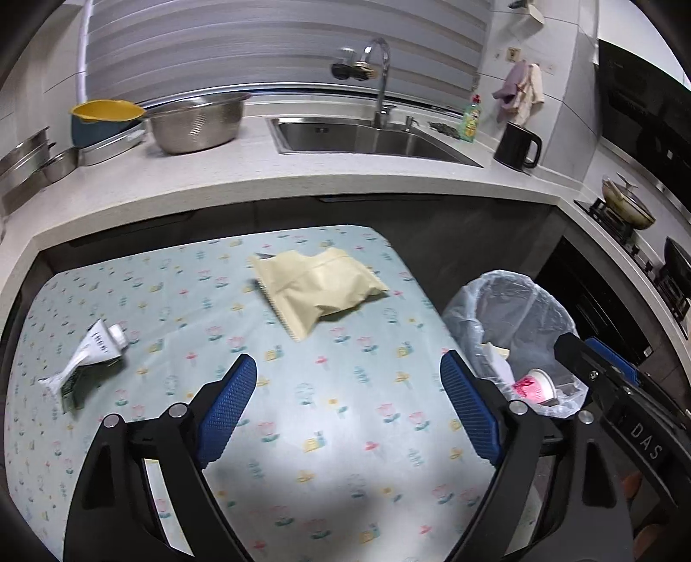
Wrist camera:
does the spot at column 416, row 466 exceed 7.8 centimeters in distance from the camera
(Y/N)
Y
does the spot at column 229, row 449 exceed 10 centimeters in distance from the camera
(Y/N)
Y
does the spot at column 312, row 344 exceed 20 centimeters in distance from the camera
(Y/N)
Y
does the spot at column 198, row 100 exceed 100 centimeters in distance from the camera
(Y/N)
N
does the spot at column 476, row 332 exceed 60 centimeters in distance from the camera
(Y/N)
N
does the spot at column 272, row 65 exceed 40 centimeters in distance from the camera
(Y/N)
Y
